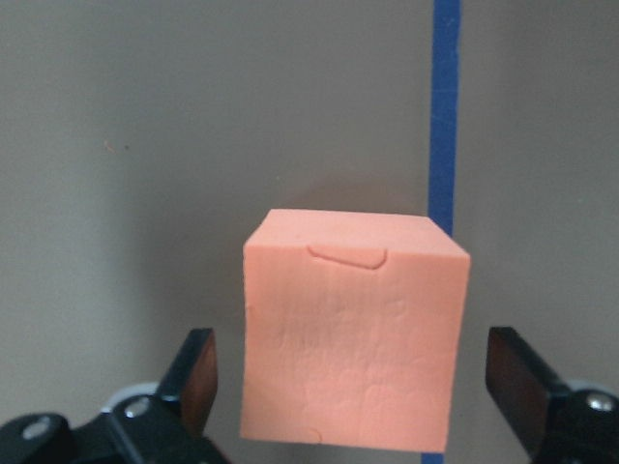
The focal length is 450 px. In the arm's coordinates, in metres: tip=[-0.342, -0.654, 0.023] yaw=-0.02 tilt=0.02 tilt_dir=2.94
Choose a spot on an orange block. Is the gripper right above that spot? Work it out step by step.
Orange block: at (355, 295)
Going straight down, the gripper lands at: (349, 340)
Offset right in the image ~ 0.000 m
Offset up in the image ~ 0.028 m
Image right, in the arm's axes = (cos(yaw), sin(yaw)) = (cos(-0.02), sin(-0.02)) = (1.000, -0.020)
Image up, in the arm's axes = (-sin(yaw), cos(yaw)) = (0.020, 1.000)
Move = offset right * image right + offset up * image up = 0.000 * (1.000, -0.020) + 0.028 * (0.020, 1.000) = (0.001, 0.028) m
Goal = tip + move = (-0.342, -0.654) + (0.001, 0.028) = (-0.341, -0.626) m
Distance to move = sqrt(0.001**2 + 0.028**2) = 0.028 m
Lined up (within 0.02 m)? 0.028 >= 0.02, so no
